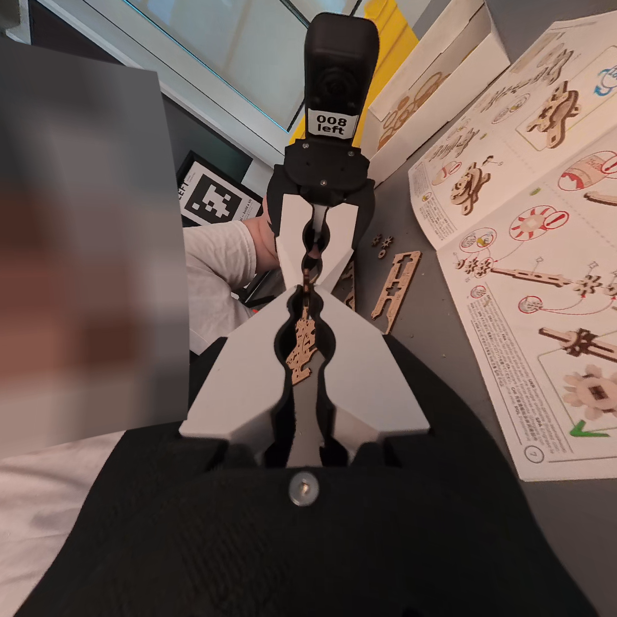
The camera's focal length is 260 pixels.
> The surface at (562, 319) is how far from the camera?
Maybe 12.0 centimeters.
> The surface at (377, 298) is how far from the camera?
Maybe 24.7 centimeters.
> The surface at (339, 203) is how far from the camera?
Maybe 22.0 centimeters.
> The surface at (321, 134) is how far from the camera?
Maybe 22.1 centimeters.
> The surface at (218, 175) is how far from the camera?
Maybe 93.7 centimeters.
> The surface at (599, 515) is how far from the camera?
Maybe 8.9 centimeters.
